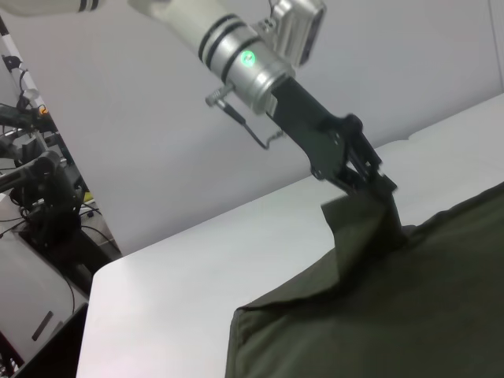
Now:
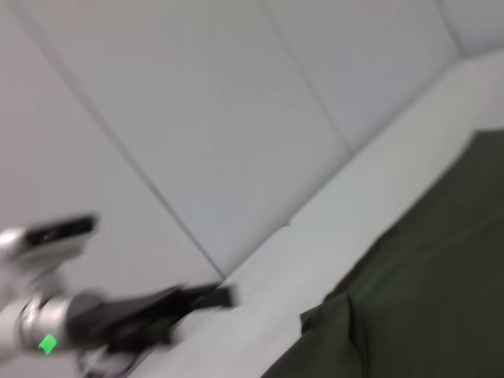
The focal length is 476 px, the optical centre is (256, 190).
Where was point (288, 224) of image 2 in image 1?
[407, 139]
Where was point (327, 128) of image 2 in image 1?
[488, 52]
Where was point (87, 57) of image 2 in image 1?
out of view
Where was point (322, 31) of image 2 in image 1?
out of view
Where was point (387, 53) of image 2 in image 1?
out of view
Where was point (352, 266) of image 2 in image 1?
[474, 193]
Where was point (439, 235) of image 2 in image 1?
out of view
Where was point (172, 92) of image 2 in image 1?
out of view
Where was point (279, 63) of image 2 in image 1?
out of view
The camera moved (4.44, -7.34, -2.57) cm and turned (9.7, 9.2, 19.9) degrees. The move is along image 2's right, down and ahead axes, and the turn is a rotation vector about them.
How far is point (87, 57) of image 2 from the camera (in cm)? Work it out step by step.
Match in image 1: out of view, so can't triangulate
Depth by eye ≈ 79.6 cm
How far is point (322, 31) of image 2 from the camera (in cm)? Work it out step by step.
Match in image 1: out of view, so can't triangulate
Depth by eye ≈ 97.2 cm
